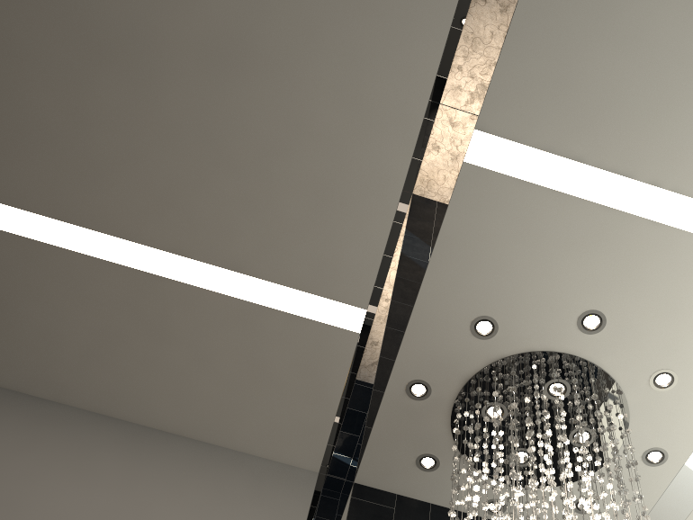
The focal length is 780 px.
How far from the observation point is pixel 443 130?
4.73 meters

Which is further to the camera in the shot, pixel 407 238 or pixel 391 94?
pixel 407 238

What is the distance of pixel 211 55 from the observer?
4758 mm

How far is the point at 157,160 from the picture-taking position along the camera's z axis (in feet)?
16.7

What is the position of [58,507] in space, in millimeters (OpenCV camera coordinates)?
(-2008, 1711, 5288)

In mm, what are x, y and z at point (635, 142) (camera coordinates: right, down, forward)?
(1659, -660, 4587)

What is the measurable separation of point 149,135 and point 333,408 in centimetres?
227

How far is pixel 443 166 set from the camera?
4830 mm

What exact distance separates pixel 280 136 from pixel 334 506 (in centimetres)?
280

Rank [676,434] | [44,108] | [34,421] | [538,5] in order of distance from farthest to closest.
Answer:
[34,421] > [676,434] > [44,108] > [538,5]

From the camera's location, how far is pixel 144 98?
4.93 meters

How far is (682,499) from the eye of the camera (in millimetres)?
5717

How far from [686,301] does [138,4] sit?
3.71 metres

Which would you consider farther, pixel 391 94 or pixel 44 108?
pixel 44 108

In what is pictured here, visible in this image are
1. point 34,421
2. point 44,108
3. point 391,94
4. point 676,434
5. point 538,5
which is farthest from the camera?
point 34,421

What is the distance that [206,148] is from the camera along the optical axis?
502 centimetres

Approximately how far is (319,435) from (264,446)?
1.59 ft

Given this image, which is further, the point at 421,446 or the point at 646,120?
the point at 421,446

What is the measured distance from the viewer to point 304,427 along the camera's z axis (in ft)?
19.5

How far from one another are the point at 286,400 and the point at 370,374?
2.32ft

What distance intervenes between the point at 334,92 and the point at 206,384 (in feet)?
7.91

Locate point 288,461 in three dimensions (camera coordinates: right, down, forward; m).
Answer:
(-0.48, 1.62, 6.13)

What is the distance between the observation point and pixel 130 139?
5.07 metres
